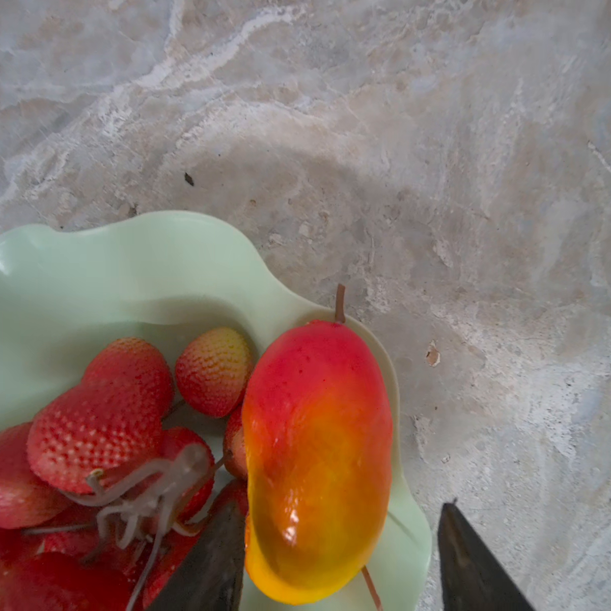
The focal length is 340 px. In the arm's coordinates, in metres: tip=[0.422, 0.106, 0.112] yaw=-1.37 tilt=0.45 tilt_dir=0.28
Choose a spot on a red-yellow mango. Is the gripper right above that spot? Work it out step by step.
Red-yellow mango: pixel (319, 449)
Where the gripper would land: (343, 512)
Error right in the picture ~ -0.007 m
Error up in the picture ~ 0.017 m
Picture right, in the arm's axes = (cos(yaw), sin(yaw)) = (cos(-1.37), sin(-1.37)) = (0.199, -0.980)
Picture up, in the arm's axes = (-sin(yaw), cos(yaw)) = (0.980, 0.199)
Move = error right * picture right + error up * picture up = -0.007 * (0.199, -0.980) + 0.017 * (0.980, 0.199) = (0.015, 0.010) m
Target = tip + move = (0.422, 0.106) + (0.015, 0.010) = (0.437, 0.116) m
Length of the move = sqrt(0.015**2 + 0.010**2) = 0.018 m
Lined up (within 0.02 m)? 0.018 < 0.02, so yes
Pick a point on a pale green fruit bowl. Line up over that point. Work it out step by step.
Pale green fruit bowl: pixel (33, 285)
Where the gripper would land: (343, 512)
Error right in the picture ~ -0.122 m
Error up in the picture ~ 0.066 m
Picture right, in the arm's axes = (cos(yaw), sin(yaw)) = (cos(-1.37), sin(-1.37)) = (0.199, -0.980)
Picture up, in the arm's axes = (-sin(yaw), cos(yaw)) = (0.980, 0.199)
Move = error right * picture right + error up * picture up = -0.122 * (0.199, -0.980) + 0.066 * (0.980, 0.199) = (0.040, 0.133) m
Target = tip + move = (0.422, 0.106) + (0.040, 0.133) = (0.462, 0.239) m
Length of the move = sqrt(0.040**2 + 0.133**2) = 0.139 m
Already lined up (within 0.02 m)? 0.139 >= 0.02, so no
